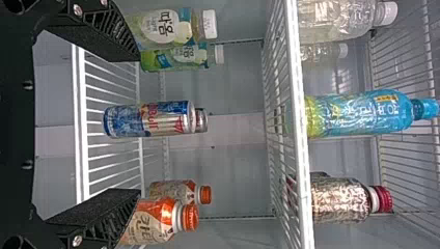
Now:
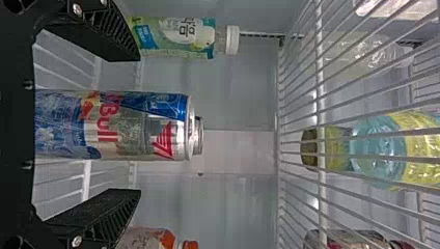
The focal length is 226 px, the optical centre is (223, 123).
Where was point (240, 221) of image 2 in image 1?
[244, 178]
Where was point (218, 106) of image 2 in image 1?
[220, 97]
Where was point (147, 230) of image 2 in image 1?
[179, 180]
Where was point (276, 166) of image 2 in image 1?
[265, 136]
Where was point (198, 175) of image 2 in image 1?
[211, 148]
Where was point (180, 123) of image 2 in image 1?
[184, 115]
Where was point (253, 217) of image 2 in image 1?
[253, 174]
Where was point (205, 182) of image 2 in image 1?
[217, 152]
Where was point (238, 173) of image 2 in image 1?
[239, 144]
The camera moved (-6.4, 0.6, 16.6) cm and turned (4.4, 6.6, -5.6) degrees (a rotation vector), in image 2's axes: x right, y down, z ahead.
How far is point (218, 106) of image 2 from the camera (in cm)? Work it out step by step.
Same point in image 1: (220, 97)
Lens distortion: small
With the camera's turn undone = (220, 97) rotated by (-4.4, -6.6, 5.6) degrees = (196, 113)
Shift in x = 196 − 218 = -22 px
Pixels from centre = 196 − 223 = -27 px
Depth = (focal length × move right − pixels from centre × move ahead) / shift = (226 × (-6.4) − (-27) × 16.6) / (-22) = (-1446.4 − (-448.2)) / (-22) = -998.2 / (-22) = 45.4 cm
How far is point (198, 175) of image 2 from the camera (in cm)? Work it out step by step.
Same point in image 1: (211, 148)
Lens distortion: small
With the camera's turn undone = (211, 148) rotated by (-4.4, -6.6, 5.6) degrees = (181, 164)
Shift in x = 181 − 198 = -17 px
Pixels from centre = 181 − 223 = -42 px
Depth = (focal length × move right − pixels from centre × move ahead) / shift = (226 × (-6.4) − (-42) × 16.6) / (-17) = (-1446.4 − (-697.2)) / (-17) = -749.2 / (-17) = 44.1 cm
